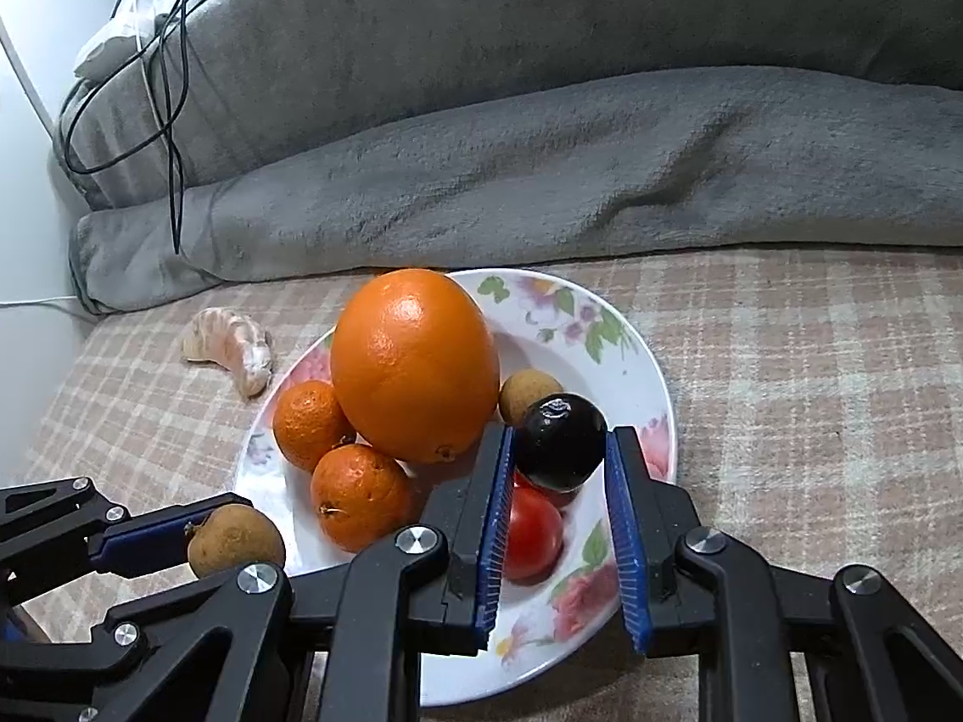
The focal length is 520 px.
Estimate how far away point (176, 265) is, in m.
0.360
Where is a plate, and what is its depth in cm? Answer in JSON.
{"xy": [551, 326], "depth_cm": 21.4}
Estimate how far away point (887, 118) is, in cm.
20.1
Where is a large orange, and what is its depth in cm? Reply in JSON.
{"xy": [415, 356], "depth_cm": 16.9}
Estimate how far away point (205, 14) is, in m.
0.252
